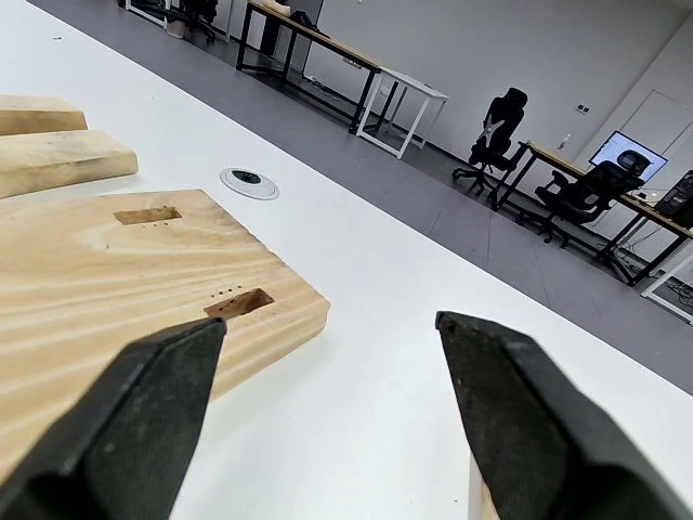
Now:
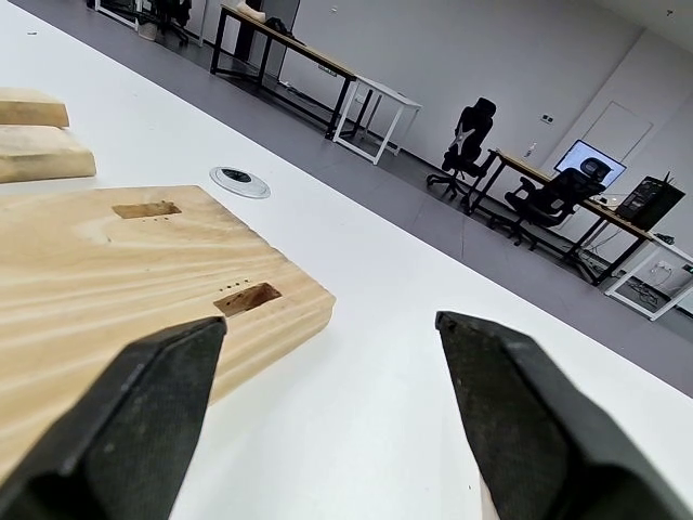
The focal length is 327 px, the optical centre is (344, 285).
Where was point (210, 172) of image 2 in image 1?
[220, 174]
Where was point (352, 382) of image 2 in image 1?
[344, 390]
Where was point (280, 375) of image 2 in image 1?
[271, 381]
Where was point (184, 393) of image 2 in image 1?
on the gripper
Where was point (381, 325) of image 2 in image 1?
[381, 331]
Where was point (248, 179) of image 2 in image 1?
[258, 180]
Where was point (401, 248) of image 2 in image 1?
[410, 250]
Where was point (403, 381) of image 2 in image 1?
[398, 390]
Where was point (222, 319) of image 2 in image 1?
on the gripper
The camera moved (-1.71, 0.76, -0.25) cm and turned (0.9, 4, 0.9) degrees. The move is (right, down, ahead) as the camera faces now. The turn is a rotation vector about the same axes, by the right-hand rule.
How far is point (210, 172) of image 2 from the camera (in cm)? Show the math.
Match in image 1: (220, 174)
Lens distortion: small
With the camera's turn undone = (220, 174) rotated by (-0.9, -4, -0.9) degrees = (192, 179)
Disparity in x = 192 − 210 = -18 px
Pixels from centre = 192 − 344 = -152 px
Depth = (focal length × move right − pixels from centre × move ahead) / disparity = (327 × (-1.71) − (-152) × (-0.25)) / (-18) = (-559.17 − 38) / (-18) = -597.17 / (-18) = 33.2 cm
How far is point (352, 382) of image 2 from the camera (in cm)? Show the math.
Match in image 1: (344, 390)
Lens distortion: small
With the camera's turn undone = (344, 390) rotated by (-0.9, -4, -0.9) degrees = (323, 396)
Disparity in x = 323 − 352 = -29 px
Pixels from centre = 323 − 344 = -21 px
Depth = (focal length × move right − pixels from centre × move ahead) / disparity = (327 × (-1.71) − (-21) × (-0.25)) / (-29) = (-559.17 − 5.25) / (-29) = -564.42 / (-29) = 19.5 cm
